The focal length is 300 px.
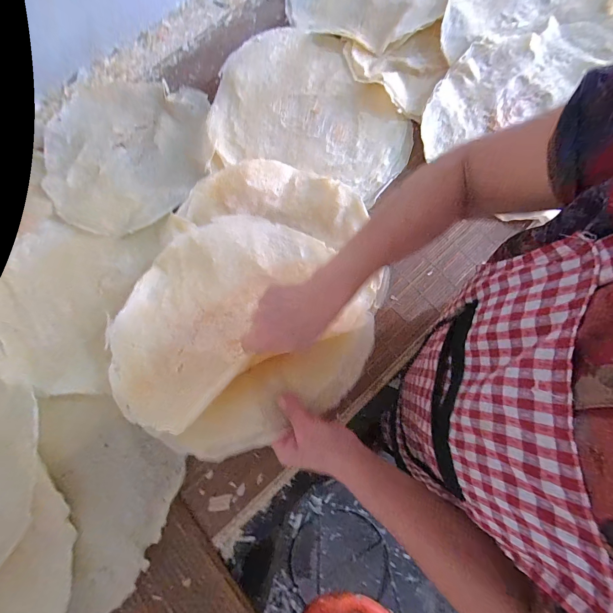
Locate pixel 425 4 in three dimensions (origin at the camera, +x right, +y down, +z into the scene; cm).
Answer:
(24.8, -62.7, 61.5)

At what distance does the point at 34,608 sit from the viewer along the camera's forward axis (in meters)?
0.359

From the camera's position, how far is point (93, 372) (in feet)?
1.410

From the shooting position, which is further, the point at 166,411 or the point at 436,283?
the point at 436,283

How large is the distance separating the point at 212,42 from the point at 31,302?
633 millimetres

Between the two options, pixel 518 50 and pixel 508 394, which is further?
pixel 518 50

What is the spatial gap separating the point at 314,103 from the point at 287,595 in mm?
1416

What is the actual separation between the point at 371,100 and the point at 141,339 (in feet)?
1.922

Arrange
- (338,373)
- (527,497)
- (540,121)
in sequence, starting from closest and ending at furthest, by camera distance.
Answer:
1. (527,497)
2. (540,121)
3. (338,373)

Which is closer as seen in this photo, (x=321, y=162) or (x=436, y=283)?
(x=436, y=283)

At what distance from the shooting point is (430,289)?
484mm

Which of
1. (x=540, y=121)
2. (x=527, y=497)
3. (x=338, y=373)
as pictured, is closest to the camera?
(x=527, y=497)

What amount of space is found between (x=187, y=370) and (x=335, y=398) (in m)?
0.215

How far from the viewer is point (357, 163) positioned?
21.18 inches

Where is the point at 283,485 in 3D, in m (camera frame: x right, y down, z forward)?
(-0.032, 0.247, 0.408)

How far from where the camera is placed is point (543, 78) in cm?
53.3

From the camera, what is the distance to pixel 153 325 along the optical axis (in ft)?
1.473

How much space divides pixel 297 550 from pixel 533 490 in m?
1.136

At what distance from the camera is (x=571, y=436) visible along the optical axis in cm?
17.2

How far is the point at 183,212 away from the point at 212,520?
1.532 feet

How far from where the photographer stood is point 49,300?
19.02 inches

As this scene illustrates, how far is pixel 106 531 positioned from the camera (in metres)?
0.381

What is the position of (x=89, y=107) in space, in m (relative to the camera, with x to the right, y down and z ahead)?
(-0.420, -0.387, 0.575)
